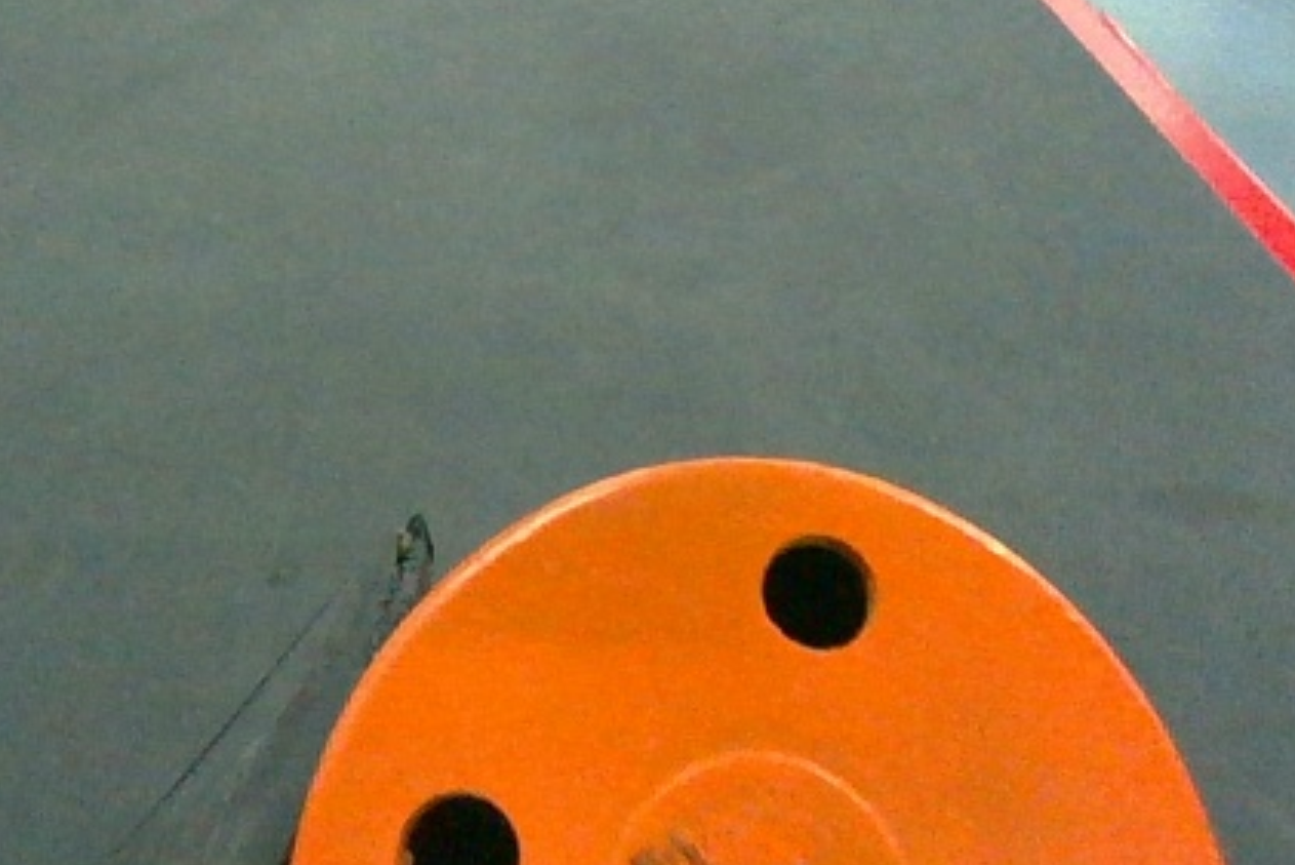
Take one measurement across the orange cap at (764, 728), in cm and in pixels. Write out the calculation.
Physical span ≈ 4.4 cm
Edge pixels: (336, 728), (1164, 728)
Span in the image = 1164 - 336 = 828 px
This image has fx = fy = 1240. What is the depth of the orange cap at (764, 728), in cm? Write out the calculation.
Depth = focal length * physical span / span in the image = 1240 * 4.4 / 828 = 6.6 cm
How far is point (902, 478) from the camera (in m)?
0.42
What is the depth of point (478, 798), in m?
0.07
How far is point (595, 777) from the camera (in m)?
0.07
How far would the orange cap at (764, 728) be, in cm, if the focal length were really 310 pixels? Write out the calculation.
Depth = focal length * physical span / span in the image = 310 * 4.4 / 828 = 1.6 cm
